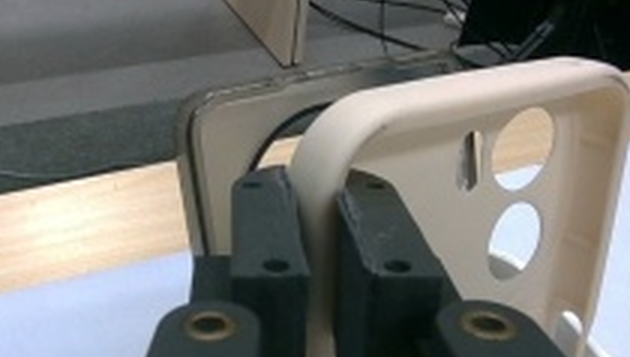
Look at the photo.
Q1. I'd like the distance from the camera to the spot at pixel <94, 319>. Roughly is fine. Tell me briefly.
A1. Roughly 28 centimetres from the viewpoint.

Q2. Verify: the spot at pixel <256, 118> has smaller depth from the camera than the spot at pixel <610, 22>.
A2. Yep.

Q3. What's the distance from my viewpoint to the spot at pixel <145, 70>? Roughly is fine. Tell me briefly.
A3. About 178 centimetres.

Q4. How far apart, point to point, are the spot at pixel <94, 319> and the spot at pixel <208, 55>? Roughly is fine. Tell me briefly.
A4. Around 167 centimetres, point to point.

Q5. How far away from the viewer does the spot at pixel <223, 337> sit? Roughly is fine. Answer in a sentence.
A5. Its depth is about 7 centimetres.

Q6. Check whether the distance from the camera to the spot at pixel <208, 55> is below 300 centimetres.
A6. Yep.

